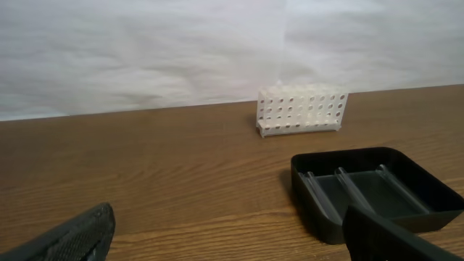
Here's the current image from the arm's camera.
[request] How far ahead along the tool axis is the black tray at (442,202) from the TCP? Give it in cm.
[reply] 16.4
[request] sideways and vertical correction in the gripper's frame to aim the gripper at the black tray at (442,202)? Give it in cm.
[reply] 27.1 right, then 14.0 down
